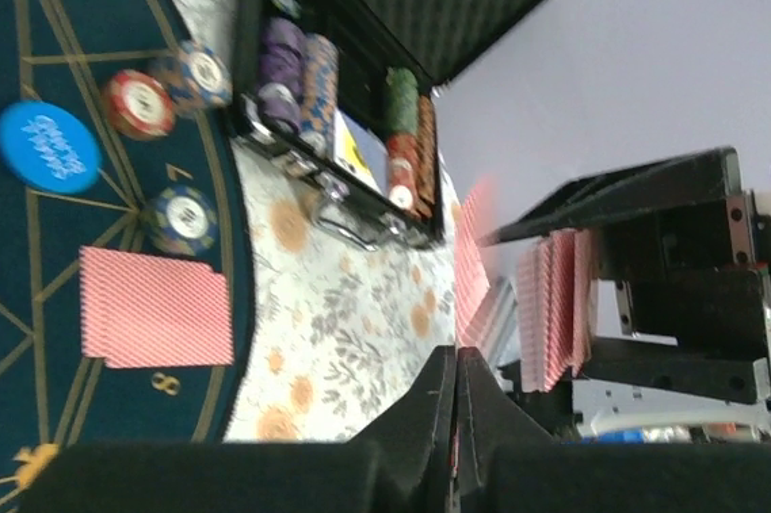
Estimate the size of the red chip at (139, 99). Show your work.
Real span ~ 4.3 cm
Opposite edges: (139, 72), (139, 138)
Span in the image = 138 - 72 = 66 px
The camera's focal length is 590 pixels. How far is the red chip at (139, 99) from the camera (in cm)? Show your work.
Distance from the camera = focal length * real span / span in the image = 590 * 4.3 / 66 = 38.4 cm
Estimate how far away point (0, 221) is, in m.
0.290
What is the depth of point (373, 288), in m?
0.596
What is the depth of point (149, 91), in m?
0.371
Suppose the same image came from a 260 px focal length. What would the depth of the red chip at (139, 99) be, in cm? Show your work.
Distance from the camera = focal length * real span / span in the image = 260 * 4.3 / 66 = 16.9 cm
